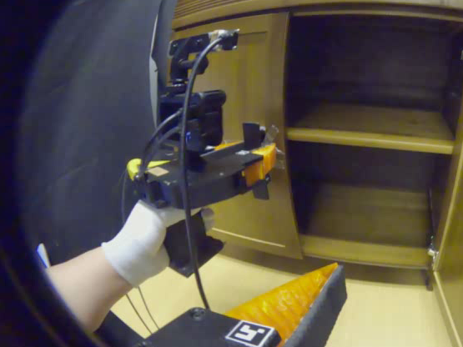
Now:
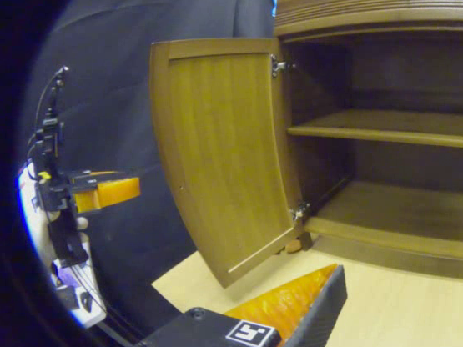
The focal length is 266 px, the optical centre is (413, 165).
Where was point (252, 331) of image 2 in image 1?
on the gripper
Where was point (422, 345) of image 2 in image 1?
out of view
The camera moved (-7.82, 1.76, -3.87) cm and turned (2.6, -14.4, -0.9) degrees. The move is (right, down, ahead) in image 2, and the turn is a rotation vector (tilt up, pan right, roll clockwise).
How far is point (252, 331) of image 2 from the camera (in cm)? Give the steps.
Match in image 1: it moves with the camera, so can't triangulate
Depth by eye ≈ 6.2 cm
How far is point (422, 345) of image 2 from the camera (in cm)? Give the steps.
Match in image 1: out of view, so can't triangulate
Depth by eye ≈ 40.2 cm
